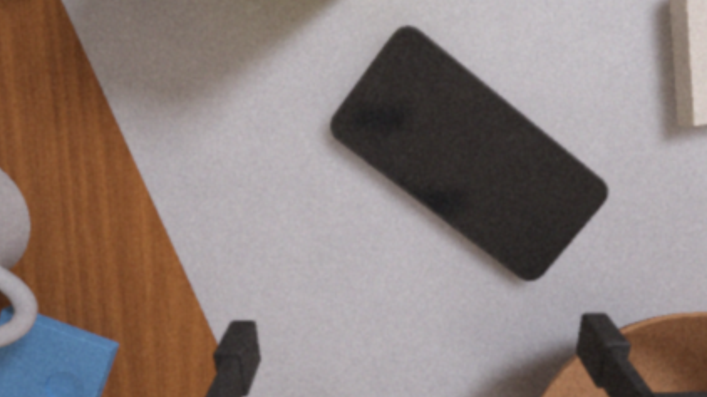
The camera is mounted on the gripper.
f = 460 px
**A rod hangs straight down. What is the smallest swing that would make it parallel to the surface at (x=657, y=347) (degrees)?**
90 degrees.

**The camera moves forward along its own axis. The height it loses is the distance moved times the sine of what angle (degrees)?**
80 degrees.

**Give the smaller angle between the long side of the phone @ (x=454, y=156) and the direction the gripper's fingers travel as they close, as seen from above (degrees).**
38 degrees.

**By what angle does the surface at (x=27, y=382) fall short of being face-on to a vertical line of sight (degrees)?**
0 degrees.

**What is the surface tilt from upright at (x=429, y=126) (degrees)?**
90 degrees.

